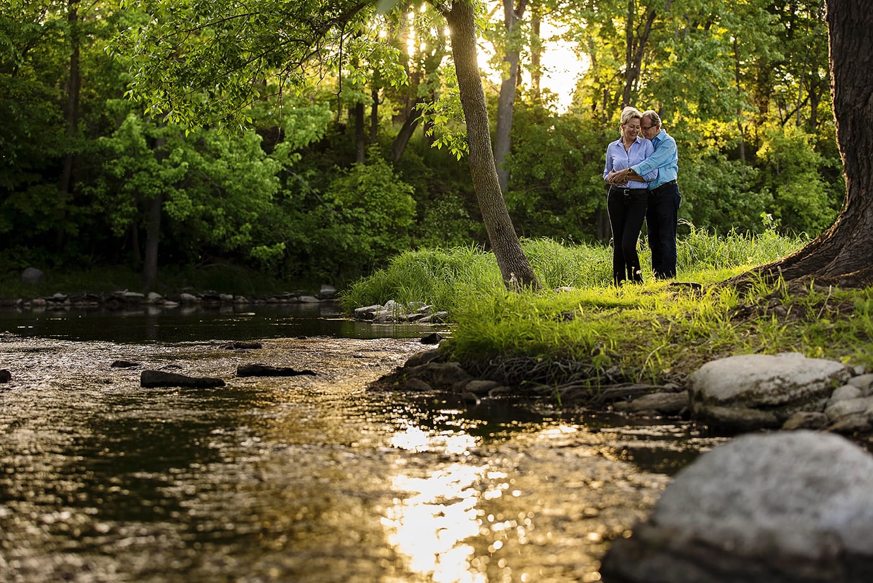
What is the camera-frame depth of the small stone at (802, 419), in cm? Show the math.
Edges: (783, 423), (828, 422)
Physical size across the line of sight ≈ 25.2 cm
Size in the image = √((828 − 783)² + (423 − 422)²) = 45 px
Focal length ≈ 930 px
Distance from the camera = focal length × physical size ÷ size in the image = 930 × 25.2 ÷ 45 = 520.8 cm
